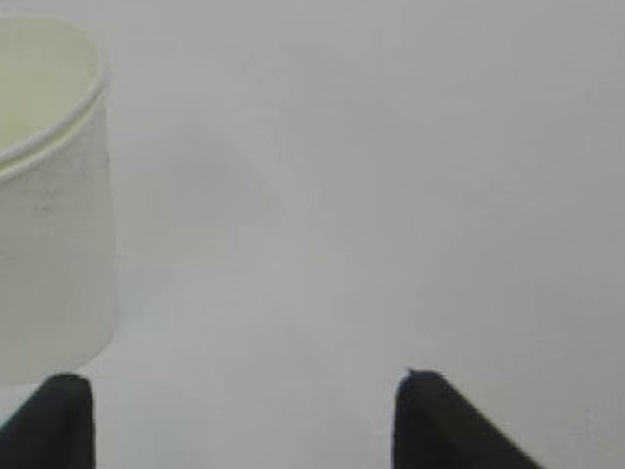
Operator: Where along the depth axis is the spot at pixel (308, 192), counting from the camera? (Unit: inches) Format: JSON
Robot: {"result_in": 12.0}
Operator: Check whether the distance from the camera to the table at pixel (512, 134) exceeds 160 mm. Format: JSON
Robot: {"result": true}
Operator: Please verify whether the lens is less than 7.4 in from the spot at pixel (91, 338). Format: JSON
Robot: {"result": false}
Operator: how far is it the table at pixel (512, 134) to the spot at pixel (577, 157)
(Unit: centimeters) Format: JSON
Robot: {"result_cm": 2.5}
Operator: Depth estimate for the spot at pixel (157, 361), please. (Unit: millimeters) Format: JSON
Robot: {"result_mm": 248}
